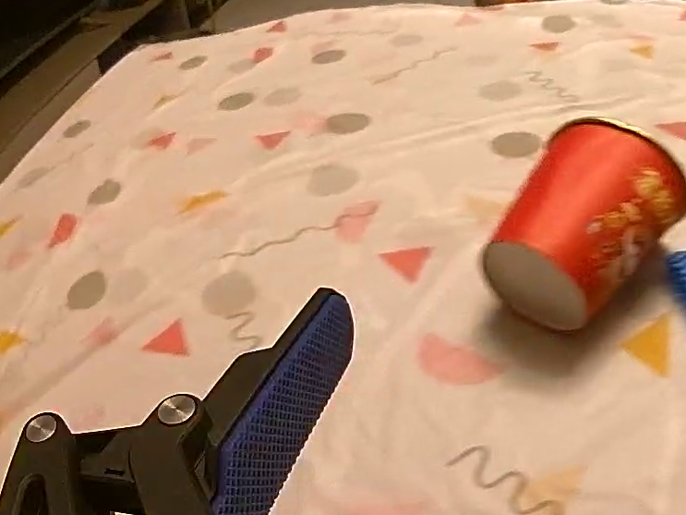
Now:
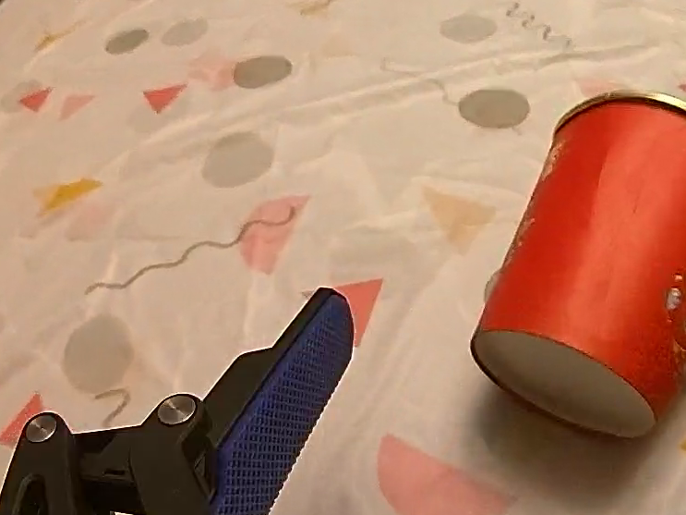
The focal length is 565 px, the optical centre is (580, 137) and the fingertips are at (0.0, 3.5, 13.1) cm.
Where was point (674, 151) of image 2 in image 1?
[610, 150]
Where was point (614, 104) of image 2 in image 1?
[578, 125]
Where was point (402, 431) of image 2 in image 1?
[436, 330]
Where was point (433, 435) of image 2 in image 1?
[456, 331]
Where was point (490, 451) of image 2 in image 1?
[492, 340]
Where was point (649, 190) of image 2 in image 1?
[588, 172]
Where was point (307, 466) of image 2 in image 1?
[371, 349]
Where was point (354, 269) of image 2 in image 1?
[412, 241]
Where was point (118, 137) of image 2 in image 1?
[239, 166]
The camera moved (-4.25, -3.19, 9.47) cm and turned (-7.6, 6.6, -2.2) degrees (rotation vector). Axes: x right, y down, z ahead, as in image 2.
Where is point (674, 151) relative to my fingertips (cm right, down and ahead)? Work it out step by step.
In image 1: (610, 150)
Lens distortion: small
With the camera's turn undone = (610, 150) rotated by (7.6, -6.6, 2.2) degrees = (546, 75)
Disparity in x = 546 - 674 = -128 px
Pixels from centre = 546 - 580 = -34 px
Depth = (focal length · move right - pixels from centre · move ahead) / disparity = (565 · (-4.25) - (-34) · 9.47) / (-128) = (-2401.25 - (-321.98)) / (-128) = -2079.27 / (-128) = 16.2 cm
Right of the camera = (x - centre x) · depth / focal length = (674 - 580) · 16.2 / 565 = 2.7 cm
Down from the camera = (y - centre y) · depth / focal length = (151 - 137) · 16.2 / 565 = 0.4 cm
Offset = (right, down, depth) - fingertips = (2.7, 0.4, 16.2) - (0.0, 3.5, 13.1) = (2.7, -3.1, 3.1) cm
Is that point where the fingertips would close? no
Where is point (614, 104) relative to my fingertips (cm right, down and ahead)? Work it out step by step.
In image 1: (578, 125)
Lens distortion: small
With the camera's turn undone = (578, 125) rotated by (7.6, -6.6, 2.2) degrees = (514, 48)
Disparity in x = 514 - 614 = -100 px
Pixels from centre = 514 - 580 = -66 px
Depth = (focal length · move right - pixels from centre · move ahead) / disparity = (565 · (-4.25) - (-66) · 9.47) / (-100) = (-2401.25 - (-625.02)) / (-100) = -1776.23 / (-100) = 17.8 cm
Right of the camera = (x - centre x) · depth / focal length = (614 - 580) · 17.8 / 565 = 1.1 cm
Down from the camera = (y - centre y) · depth / focal length = (104 - 137) · 17.8 / 565 = -1.0 cm
Offset = (right, down, depth) - fingertips = (1.1, -1.0, 17.8) - (0.0, 3.5, 13.1) = (1.1, -4.5, 4.7) cm
Is that point where the fingertips would close? no
